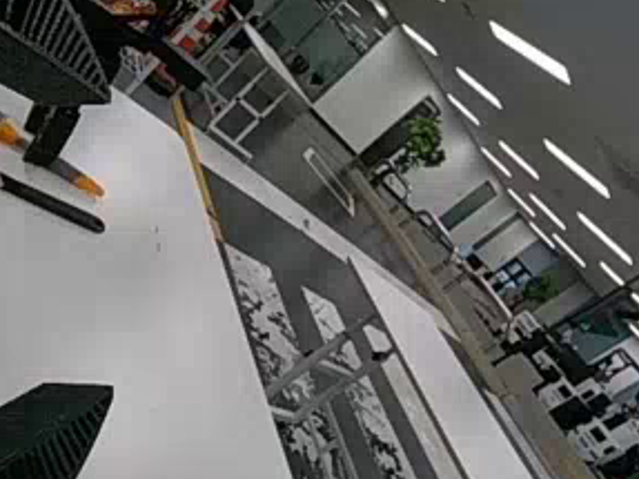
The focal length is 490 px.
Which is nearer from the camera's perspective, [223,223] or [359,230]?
[223,223]

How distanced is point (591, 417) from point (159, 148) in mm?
8816

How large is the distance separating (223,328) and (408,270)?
6.290m

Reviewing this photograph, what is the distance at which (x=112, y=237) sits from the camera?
59.2cm

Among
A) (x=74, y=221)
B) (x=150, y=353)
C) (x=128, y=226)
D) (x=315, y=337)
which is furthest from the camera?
(x=315, y=337)

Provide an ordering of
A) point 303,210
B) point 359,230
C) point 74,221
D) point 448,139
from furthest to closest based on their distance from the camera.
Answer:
point 448,139 → point 359,230 → point 303,210 → point 74,221

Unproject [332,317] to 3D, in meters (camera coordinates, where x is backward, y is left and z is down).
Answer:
(-3.275, -0.084, 0.526)

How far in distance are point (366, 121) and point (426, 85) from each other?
1032mm

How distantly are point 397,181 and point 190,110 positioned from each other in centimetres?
471.1

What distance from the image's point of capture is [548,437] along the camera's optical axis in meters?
6.175

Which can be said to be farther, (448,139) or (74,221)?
(448,139)

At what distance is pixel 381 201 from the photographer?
26.128ft

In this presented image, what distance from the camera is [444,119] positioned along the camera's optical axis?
25.497 ft

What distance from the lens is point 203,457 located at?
47.0 cm

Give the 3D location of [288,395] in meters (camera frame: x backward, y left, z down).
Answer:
(-2.171, 0.143, 0.703)

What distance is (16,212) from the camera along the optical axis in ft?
1.589

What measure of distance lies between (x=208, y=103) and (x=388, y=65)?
398.1 cm

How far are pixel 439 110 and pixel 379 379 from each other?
5.502 metres

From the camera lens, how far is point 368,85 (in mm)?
7340

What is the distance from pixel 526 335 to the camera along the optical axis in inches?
322.20

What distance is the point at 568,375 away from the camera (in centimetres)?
853.7

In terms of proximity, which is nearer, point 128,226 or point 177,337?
point 177,337

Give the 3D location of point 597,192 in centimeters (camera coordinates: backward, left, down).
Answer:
(-662.5, -368.3, -62.1)
